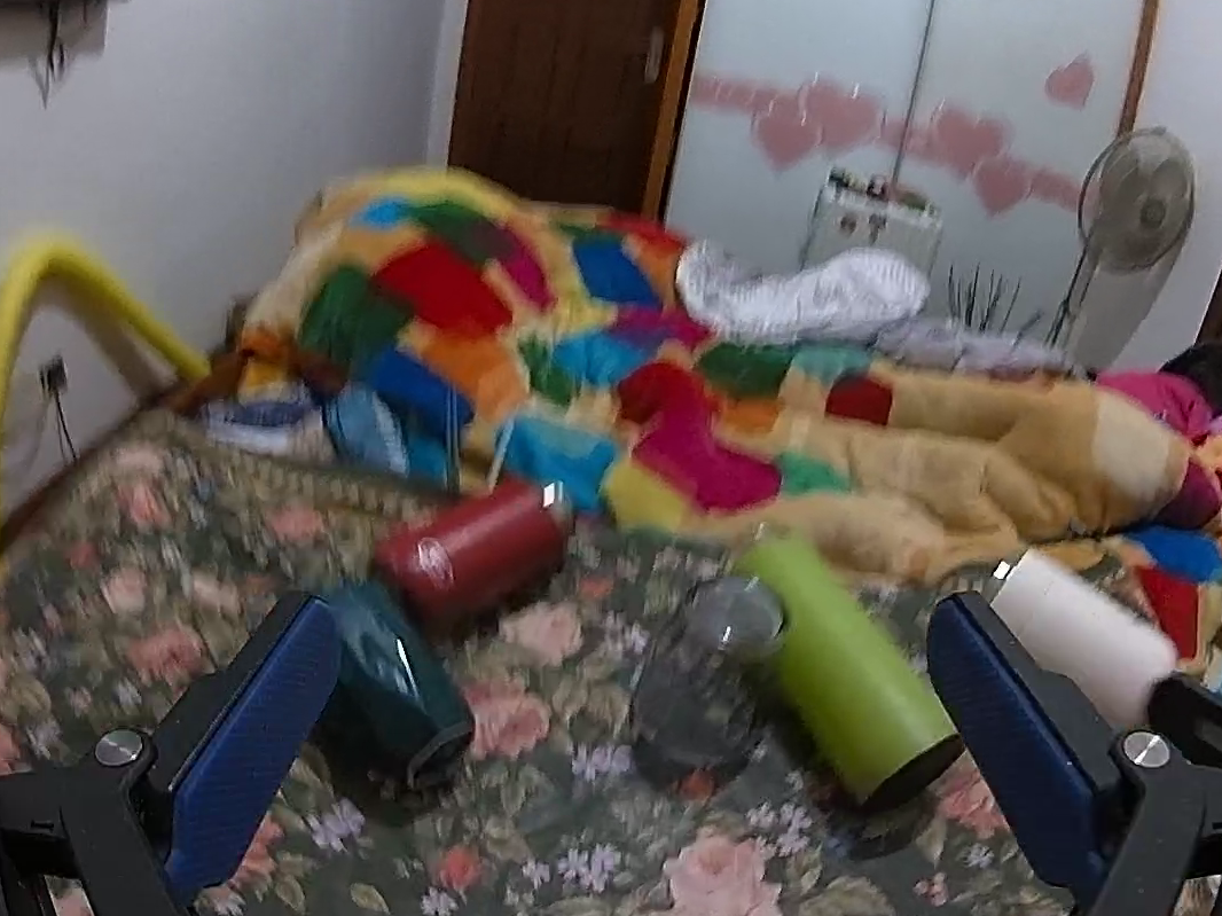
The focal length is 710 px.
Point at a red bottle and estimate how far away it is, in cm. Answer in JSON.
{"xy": [456, 562], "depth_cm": 36.4}
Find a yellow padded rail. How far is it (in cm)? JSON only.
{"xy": [48, 257], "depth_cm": 89.7}
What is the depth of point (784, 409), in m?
0.855
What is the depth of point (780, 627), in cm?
31.3
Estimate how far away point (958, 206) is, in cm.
205.0
